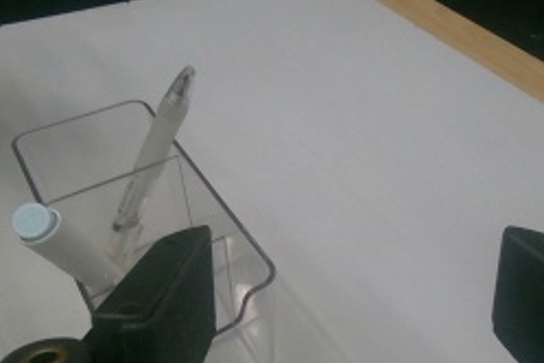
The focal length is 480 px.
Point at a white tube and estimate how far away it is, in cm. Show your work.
Position in the image: (51, 237)
Endpoints: (53, 261), (77, 235)
Apparent size = √((77 − 53)² + (261 − 235)²) = 35 px
Physical size ≈ 1.0 cm
Distance from the camera = focal length × physical size / apparent size = 480 × 1.0 / 35 = 13.7 cm
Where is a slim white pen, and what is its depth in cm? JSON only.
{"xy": [173, 106], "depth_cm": 19.4}
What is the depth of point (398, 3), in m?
0.590
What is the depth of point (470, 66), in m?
0.466
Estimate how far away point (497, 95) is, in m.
0.433
